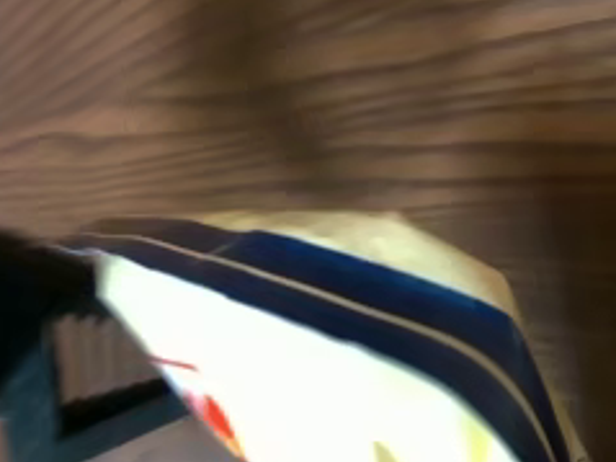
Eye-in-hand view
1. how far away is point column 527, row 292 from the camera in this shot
21.7 cm.
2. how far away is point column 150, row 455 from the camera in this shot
43.3 cm.
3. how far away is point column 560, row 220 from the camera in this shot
20.0 cm.
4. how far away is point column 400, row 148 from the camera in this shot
22.9 cm.
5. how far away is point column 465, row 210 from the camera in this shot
22.0 cm.
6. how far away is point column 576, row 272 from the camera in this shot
20.2 cm.
